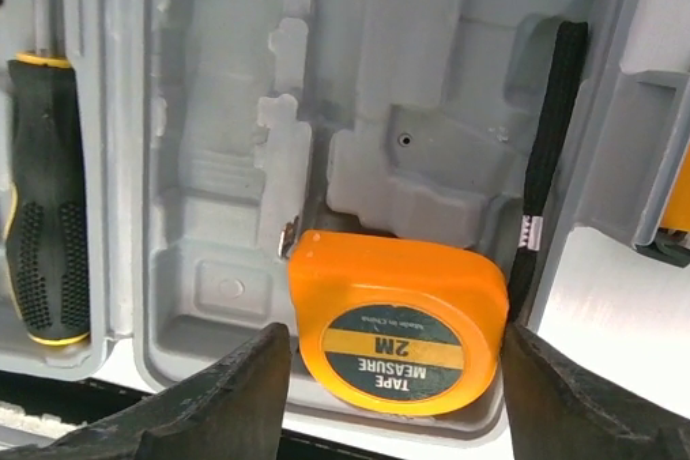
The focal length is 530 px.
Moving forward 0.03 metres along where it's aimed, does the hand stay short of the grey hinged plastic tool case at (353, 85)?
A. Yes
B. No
A
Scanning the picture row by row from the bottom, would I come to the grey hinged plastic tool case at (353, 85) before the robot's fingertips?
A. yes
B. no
B
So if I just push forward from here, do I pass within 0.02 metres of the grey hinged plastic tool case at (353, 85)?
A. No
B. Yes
A
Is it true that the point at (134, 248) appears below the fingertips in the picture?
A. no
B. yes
A
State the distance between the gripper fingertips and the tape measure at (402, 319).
0.008 metres.
